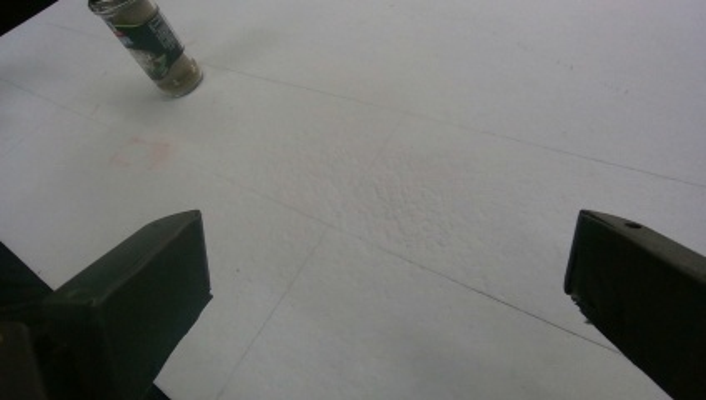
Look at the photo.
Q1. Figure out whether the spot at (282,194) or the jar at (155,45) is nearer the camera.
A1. The spot at (282,194)

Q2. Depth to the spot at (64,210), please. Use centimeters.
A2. 25.2 cm

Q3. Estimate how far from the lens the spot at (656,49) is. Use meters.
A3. 0.225 m

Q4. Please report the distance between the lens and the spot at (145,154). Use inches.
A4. 10.5 in

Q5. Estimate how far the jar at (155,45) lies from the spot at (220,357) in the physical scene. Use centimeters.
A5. 22.9 cm

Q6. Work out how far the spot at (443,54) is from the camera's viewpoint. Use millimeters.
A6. 262 mm

